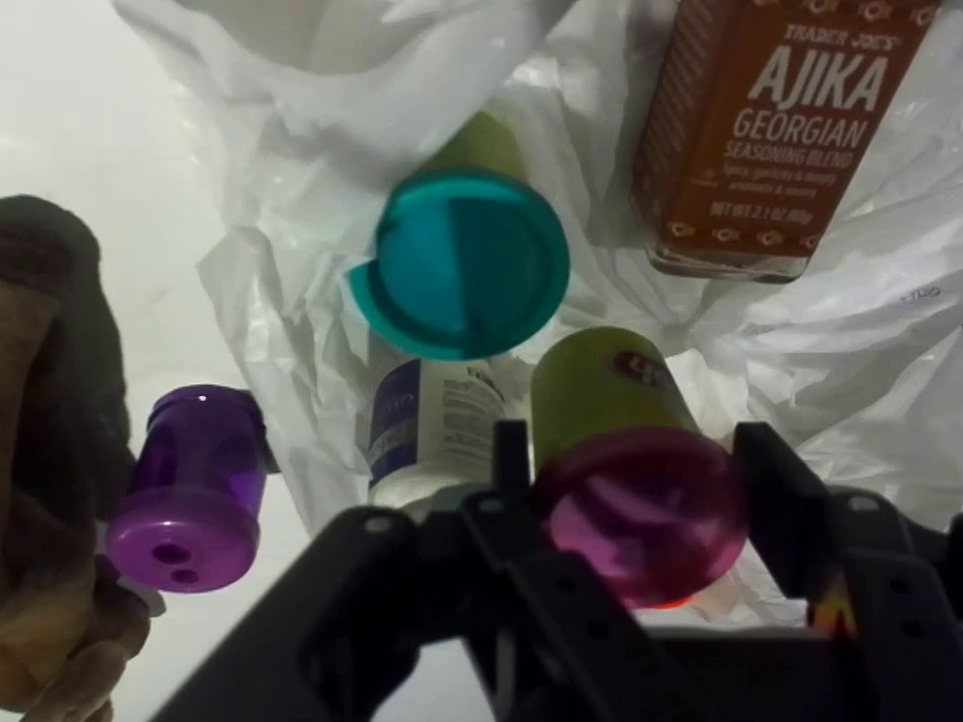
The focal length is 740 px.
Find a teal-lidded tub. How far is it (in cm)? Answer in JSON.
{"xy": [467, 261], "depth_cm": 16.9}
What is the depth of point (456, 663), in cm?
43.0
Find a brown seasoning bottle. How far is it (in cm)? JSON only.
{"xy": [776, 139], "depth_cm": 17.2}
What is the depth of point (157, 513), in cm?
22.1
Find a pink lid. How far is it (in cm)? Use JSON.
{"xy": [647, 515], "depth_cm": 13.6}
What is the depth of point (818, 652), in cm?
9.4
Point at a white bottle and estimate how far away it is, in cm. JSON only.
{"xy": [436, 427], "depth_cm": 22.0}
